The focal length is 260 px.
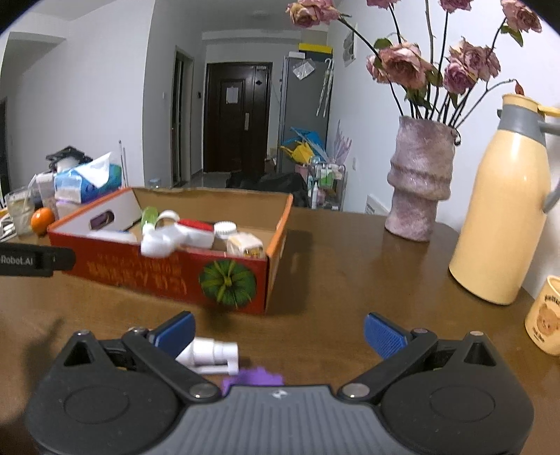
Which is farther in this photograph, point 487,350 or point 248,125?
point 248,125

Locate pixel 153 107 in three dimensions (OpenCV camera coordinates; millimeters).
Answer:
(-1442, -1643, 2357)

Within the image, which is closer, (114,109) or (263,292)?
(263,292)

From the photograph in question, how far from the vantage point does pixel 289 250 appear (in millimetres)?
401

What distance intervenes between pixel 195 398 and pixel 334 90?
2.960m

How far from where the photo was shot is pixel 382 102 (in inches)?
46.85

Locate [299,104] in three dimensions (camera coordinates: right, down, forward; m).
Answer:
(0.202, -1.658, 2.583)

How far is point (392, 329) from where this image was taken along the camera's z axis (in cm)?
10.6

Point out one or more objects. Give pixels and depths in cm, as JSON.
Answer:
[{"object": "red cardboard box", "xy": [168, 266], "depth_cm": 24.6}, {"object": "white plastic pump nozzle", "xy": [209, 355], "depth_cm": 18.8}]

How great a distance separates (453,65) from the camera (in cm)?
25.0

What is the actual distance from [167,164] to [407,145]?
3.324 m

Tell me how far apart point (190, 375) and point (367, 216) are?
57.7 cm

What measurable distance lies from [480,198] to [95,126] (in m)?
3.236

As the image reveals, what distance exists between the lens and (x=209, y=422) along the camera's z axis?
0.044m

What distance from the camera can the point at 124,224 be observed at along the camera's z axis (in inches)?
16.53

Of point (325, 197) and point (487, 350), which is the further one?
point (325, 197)

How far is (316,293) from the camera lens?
308mm

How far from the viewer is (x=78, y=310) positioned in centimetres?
23.2
